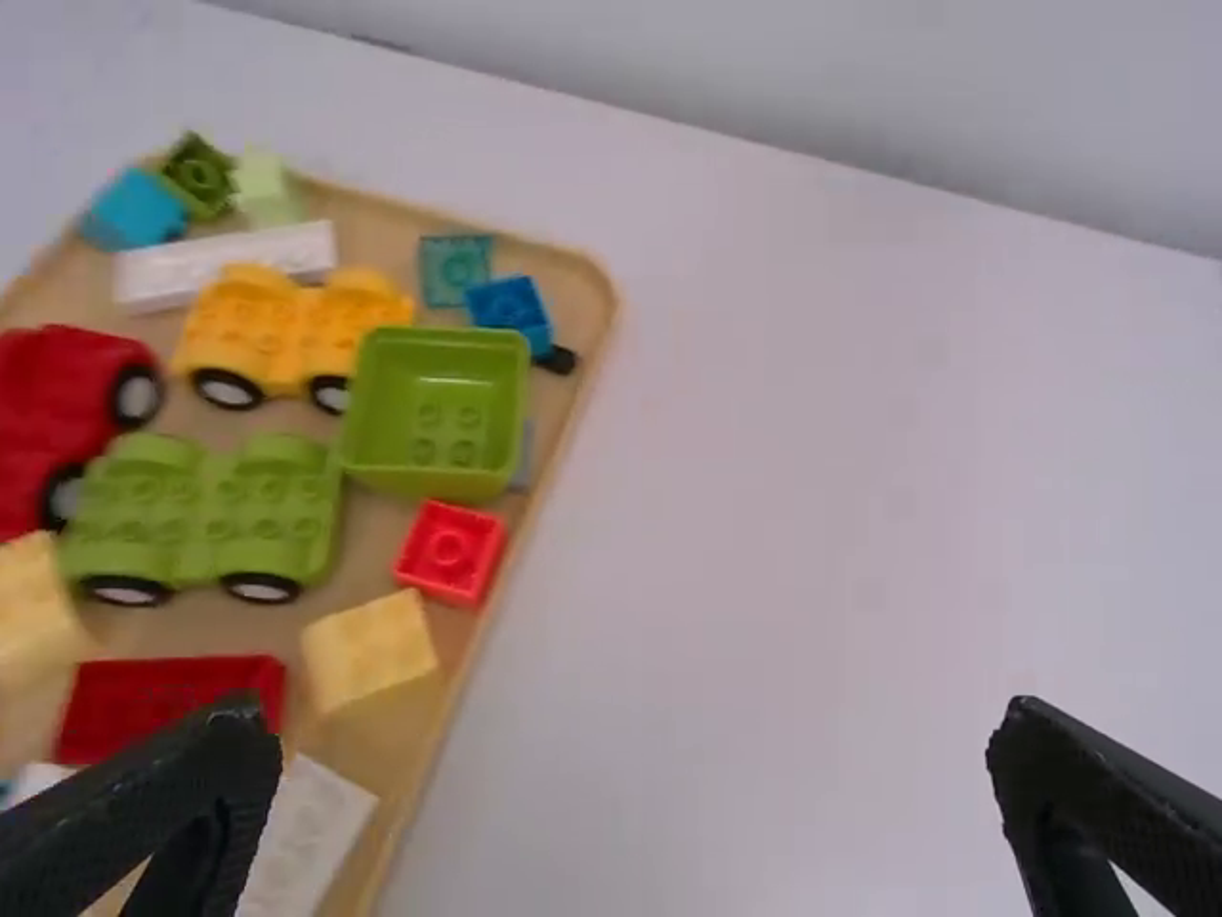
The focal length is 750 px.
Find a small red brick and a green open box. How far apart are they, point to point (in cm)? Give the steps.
Small red brick: pixel (453, 551), depth: about 27.9 cm
Green open box: pixel (442, 409), depth: about 30.3 cm
Offset in the image plane: about 5.6 cm
Depth offset = 30.3 - 27.9 = 2.4 cm
Total distance = sqrt(offset in the image plane^2 + depth offset^2) = sqrt(5.6^2 + 2.4^2) = 6.1 cm
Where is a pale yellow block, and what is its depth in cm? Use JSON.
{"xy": [367, 652], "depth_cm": 25.5}
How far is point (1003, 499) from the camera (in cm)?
32.3
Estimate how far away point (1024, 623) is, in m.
0.297
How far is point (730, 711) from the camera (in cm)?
27.6
